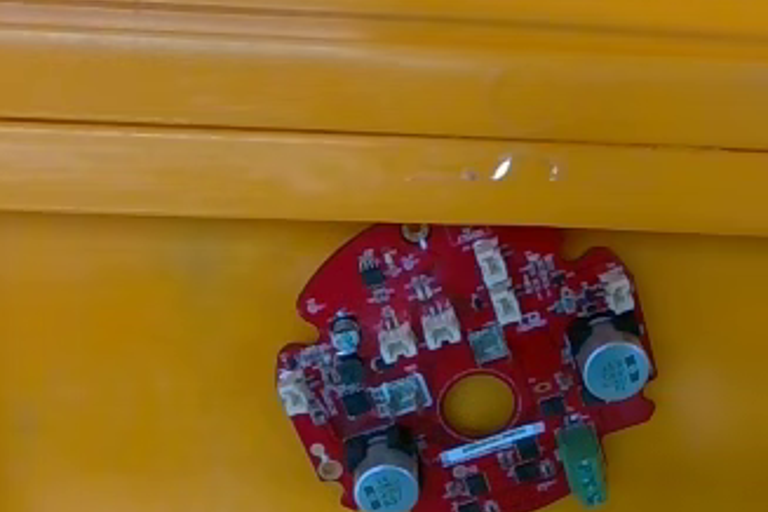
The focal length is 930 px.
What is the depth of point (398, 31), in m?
0.206
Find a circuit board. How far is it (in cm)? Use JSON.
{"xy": [393, 325], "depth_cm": 22.1}
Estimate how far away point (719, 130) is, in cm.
16.1
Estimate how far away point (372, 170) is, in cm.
15.9
